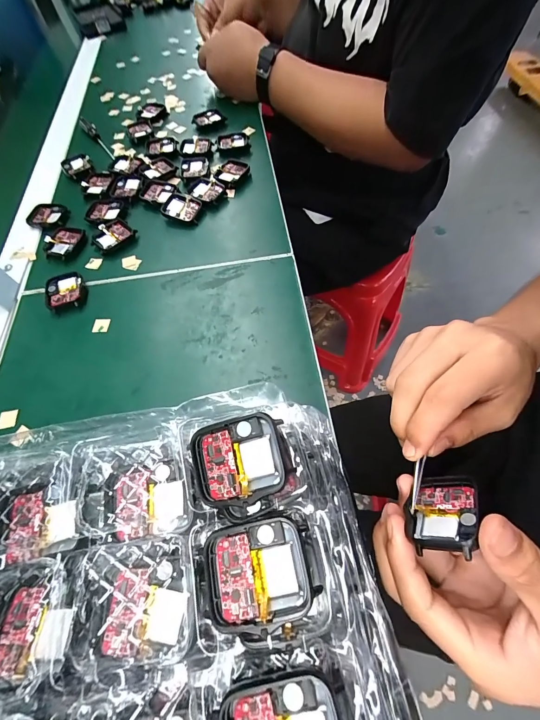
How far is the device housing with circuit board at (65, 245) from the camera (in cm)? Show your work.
Opposite edges: (43, 241), (86, 241)
Actual size: about 4.9 cm
Size in pixels = 86 - 43 = 43 px
Focal length: about 310 px
Depth = focal length * actual size / size in pixels = 310 * 4.9 / 43 = 35.3 cm
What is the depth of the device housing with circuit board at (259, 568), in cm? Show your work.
Opposite edges: (196, 577), (321, 577)
Actual size: about 5.4 cm
Size in pixels = 321 - 196 = 125 px
Depth = focal length * actual size / size in pixels = 310 * 5.4 / 125 = 13.4 cm
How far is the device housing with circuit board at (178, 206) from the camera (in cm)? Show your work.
Opposite edges: (164, 203), (198, 214)
Actual size: about 4.4 cm
Size in pixels = sqrt((198 - 164)^2 + (214 - 203)^2) = 36 px
Depth = focal length * actual size / size in pixels = 310 * 4.4 / 36 = 37.9 cm
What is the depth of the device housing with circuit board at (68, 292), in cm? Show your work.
Opposite edges: (44, 293), (87, 293)
Actual size: about 4.5 cm
Size in pixels = 87 - 44 = 43 px
Depth = focal length * actual size / size in pixels = 310 * 4.5 / 43 = 32.4 cm
